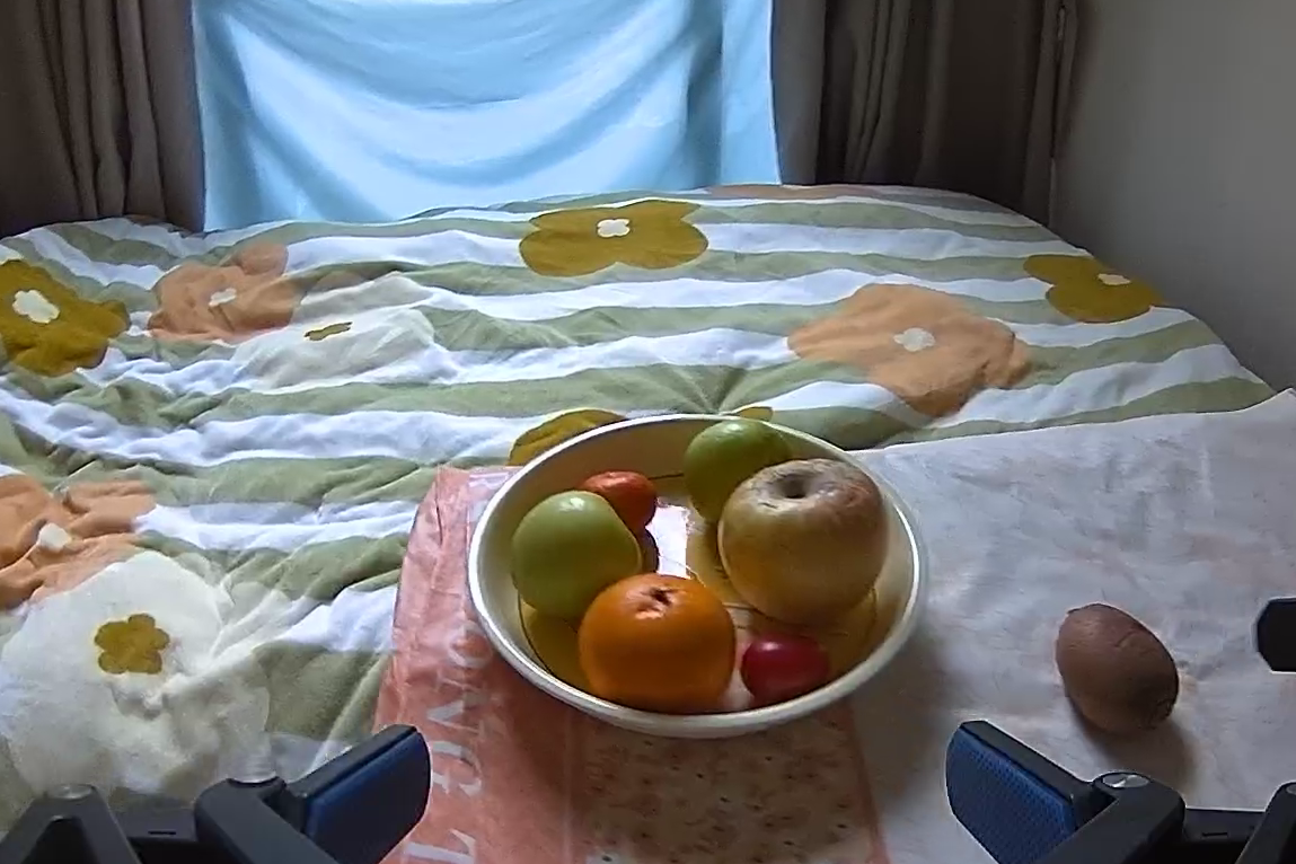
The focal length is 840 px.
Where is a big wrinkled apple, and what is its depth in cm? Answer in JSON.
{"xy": [801, 539], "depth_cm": 33.6}
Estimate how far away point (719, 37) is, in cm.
145.5
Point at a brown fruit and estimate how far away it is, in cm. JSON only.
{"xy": [1120, 677], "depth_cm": 31.9}
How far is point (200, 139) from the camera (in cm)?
129.6
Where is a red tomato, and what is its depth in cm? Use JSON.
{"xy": [782, 667], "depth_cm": 32.9}
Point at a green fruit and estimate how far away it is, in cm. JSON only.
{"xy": [569, 549], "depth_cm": 35.0}
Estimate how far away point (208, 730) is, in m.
0.554
